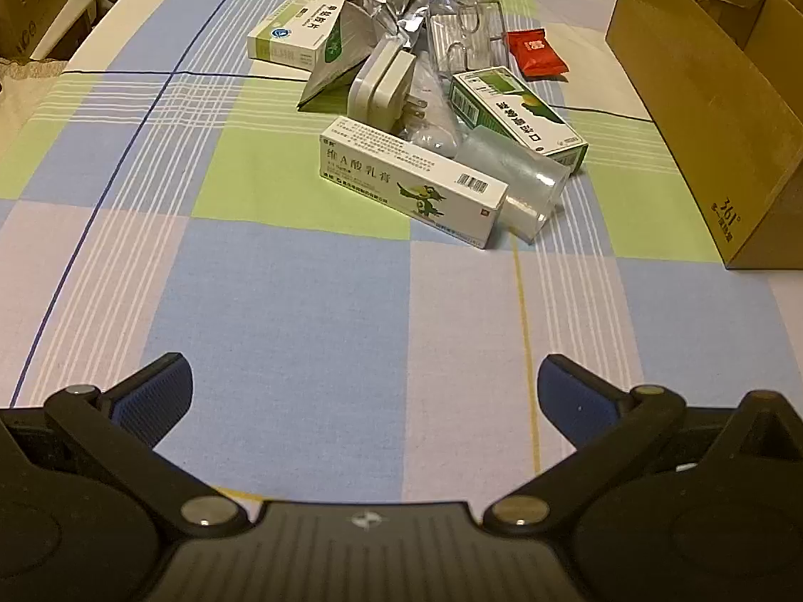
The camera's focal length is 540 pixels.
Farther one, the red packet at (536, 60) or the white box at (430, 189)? the red packet
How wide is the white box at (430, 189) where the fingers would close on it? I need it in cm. 4.3 centimetres
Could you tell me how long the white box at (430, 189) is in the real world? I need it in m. 0.124 metres
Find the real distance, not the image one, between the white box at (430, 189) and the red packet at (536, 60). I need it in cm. 23.2 centimetres
